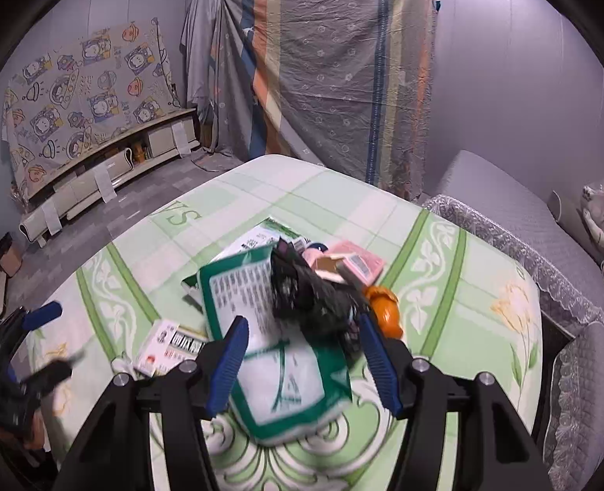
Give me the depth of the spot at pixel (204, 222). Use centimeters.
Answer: Looks like 37.2 centimeters.
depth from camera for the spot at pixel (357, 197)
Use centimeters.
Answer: The spot at pixel (357, 197) sits about 43.2 centimeters away.
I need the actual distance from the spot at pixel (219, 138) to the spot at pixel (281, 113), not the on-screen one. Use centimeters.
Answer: My estimate is 78.7 centimeters.
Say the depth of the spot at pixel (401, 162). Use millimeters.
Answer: The depth is 1197 millimeters.
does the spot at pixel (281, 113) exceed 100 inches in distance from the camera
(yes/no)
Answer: no
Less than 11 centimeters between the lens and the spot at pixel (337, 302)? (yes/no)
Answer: no
